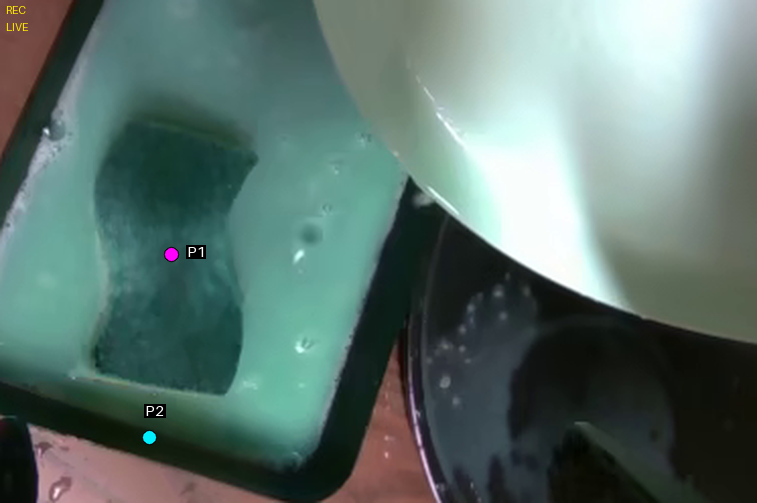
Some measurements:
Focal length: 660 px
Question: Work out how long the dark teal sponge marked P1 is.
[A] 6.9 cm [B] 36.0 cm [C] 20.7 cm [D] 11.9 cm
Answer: [D] 11.9 cm

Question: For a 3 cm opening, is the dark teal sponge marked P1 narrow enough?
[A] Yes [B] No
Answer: [B] No

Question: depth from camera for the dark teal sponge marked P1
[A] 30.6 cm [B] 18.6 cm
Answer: [A] 30.6 cm

